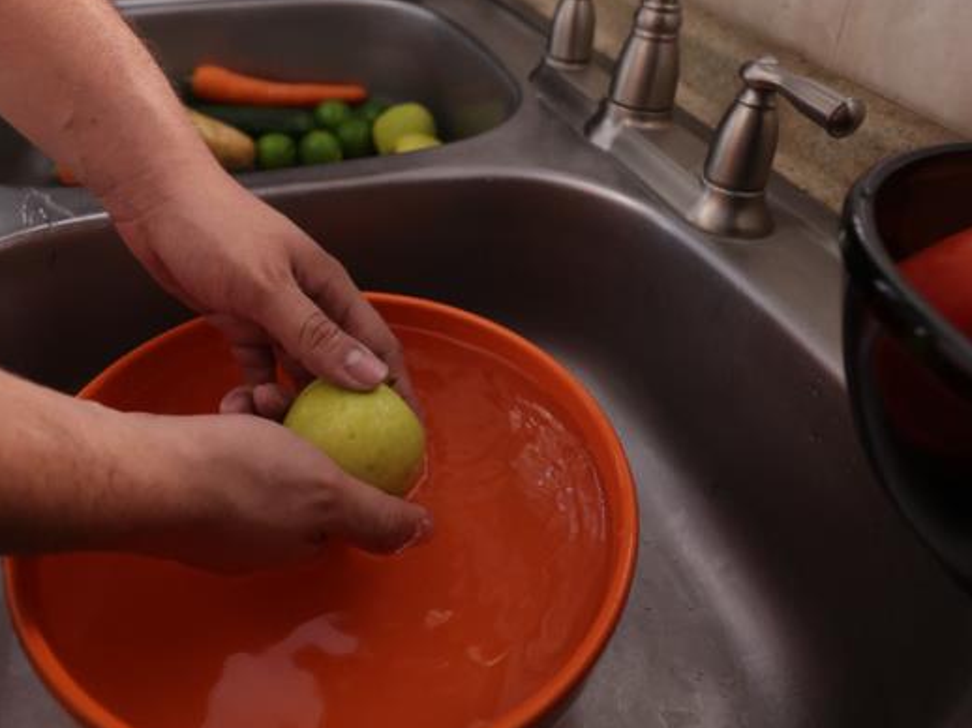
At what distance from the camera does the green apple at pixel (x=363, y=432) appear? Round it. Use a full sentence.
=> Seen from the camera, the green apple at pixel (x=363, y=432) lies at a depth of 43 centimetres.
